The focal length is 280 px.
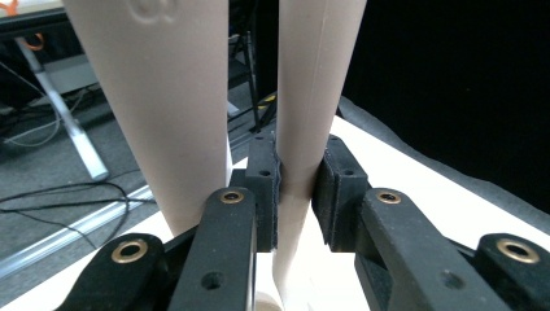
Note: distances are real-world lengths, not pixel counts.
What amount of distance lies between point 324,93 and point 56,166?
5.355 feet

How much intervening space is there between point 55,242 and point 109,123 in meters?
0.710

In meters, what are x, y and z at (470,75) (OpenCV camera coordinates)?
(0.703, -0.284, 0.995)

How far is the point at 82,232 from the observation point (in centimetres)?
109.3

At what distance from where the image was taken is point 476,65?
964 millimetres

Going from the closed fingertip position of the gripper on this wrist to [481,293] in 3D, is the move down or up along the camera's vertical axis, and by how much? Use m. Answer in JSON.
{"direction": "down", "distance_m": 0.017}

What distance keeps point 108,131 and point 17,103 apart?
0.546 meters

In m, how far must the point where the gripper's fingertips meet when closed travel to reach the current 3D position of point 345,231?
0.033

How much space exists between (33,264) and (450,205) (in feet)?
4.325

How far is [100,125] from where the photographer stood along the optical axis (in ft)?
5.058

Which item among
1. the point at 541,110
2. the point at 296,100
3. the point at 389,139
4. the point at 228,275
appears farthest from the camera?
the point at 389,139

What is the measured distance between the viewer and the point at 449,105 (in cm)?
110.6

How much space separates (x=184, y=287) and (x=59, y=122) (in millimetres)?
1873

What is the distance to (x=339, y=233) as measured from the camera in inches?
3.39

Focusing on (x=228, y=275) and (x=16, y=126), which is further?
(x=16, y=126)

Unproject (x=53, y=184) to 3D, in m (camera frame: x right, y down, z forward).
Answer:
(-0.983, 0.133, 1.247)

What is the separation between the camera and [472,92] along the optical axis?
1017 millimetres

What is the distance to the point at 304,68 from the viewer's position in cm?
6.7

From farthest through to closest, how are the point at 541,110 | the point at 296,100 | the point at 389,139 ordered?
the point at 389,139 > the point at 541,110 > the point at 296,100

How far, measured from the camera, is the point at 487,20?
2.886 ft

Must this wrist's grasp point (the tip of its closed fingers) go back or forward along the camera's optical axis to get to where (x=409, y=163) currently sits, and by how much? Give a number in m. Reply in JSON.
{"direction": "forward", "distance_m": 0.418}

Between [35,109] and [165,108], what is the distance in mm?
2060

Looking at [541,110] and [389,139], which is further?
[389,139]

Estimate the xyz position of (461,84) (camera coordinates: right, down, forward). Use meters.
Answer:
(0.697, -0.261, 1.035)

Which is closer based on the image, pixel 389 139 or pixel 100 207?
pixel 100 207

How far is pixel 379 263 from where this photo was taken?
71 mm

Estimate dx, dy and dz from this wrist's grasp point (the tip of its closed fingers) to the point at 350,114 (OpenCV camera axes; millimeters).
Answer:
(432, -238, 1492)
